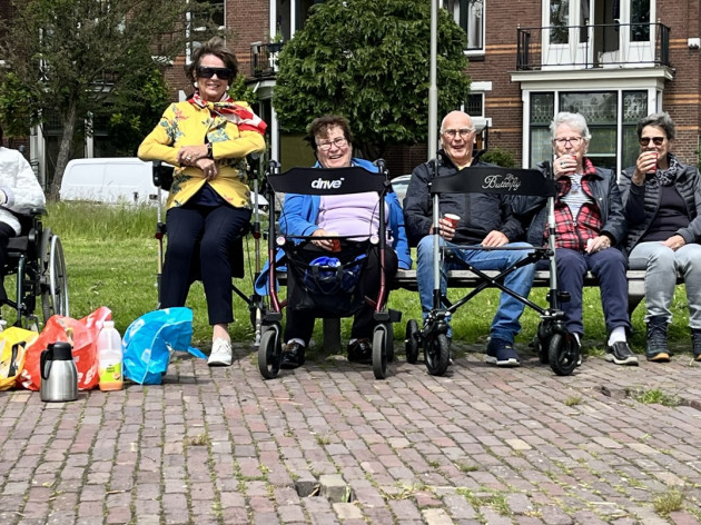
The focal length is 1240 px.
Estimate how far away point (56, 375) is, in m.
6.219
